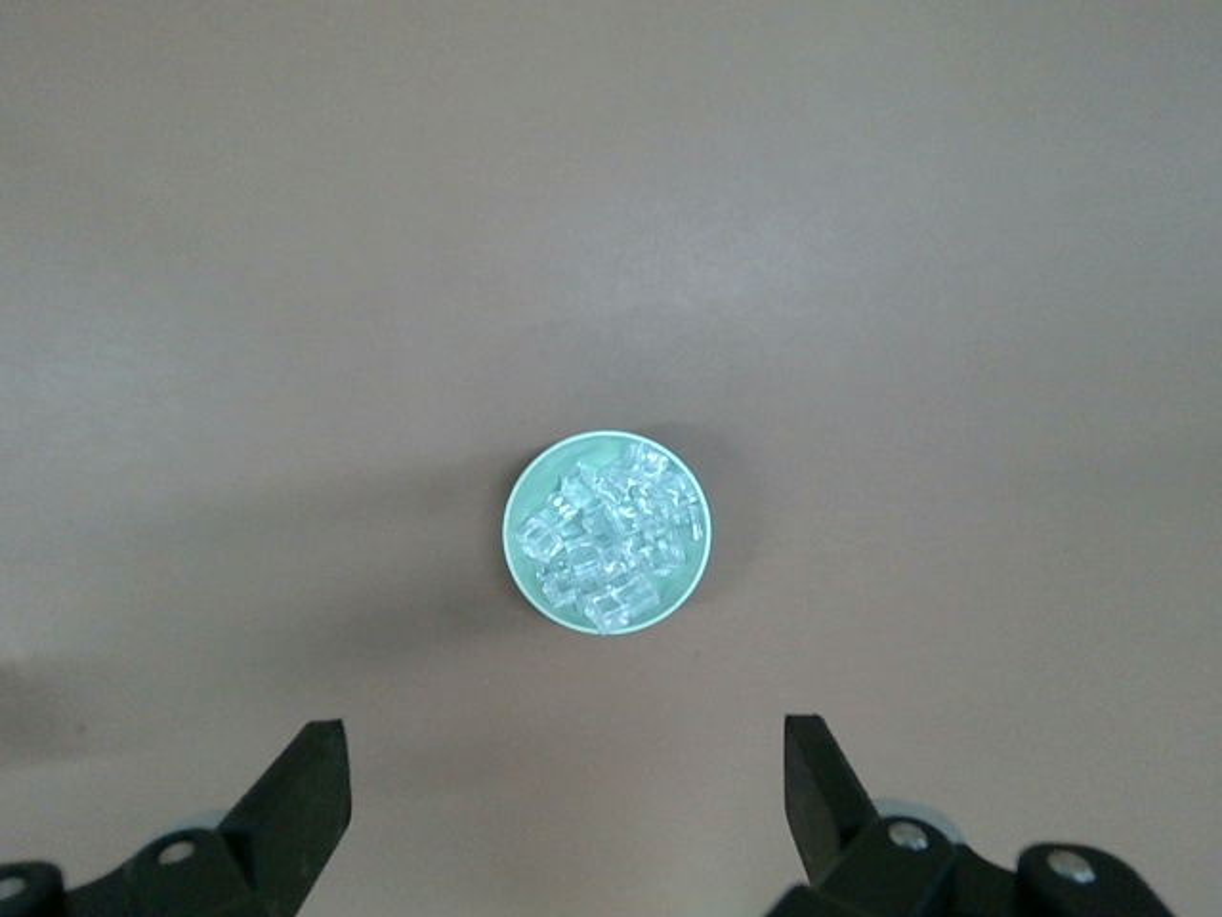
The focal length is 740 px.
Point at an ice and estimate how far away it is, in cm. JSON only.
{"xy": [611, 533], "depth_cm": 48.4}
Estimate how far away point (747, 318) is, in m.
0.51
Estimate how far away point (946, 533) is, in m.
0.53
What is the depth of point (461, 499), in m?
0.52
